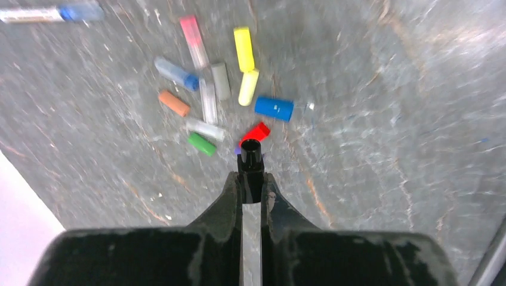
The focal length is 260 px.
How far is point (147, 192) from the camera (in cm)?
37.1
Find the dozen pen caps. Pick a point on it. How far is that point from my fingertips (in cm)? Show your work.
Where the fingertips would meet: at (253, 176), depth ~ 14.9 cm
Dozen pen caps: at (274, 108), depth ~ 21.6 cm
Forward = object depth - fingertip depth = 21.6 - 14.9 = 6.7 cm
Right of the fingertips ~ 1.7 cm
Down from the fingertips ~ -4.8 cm
Distance = sqrt(forward**2 + right**2 + down**2) = sqrt(6.7**2 + 1.7**2 + (-4.8)**2) = 8.4 cm
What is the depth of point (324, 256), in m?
0.03
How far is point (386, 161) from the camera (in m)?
0.22
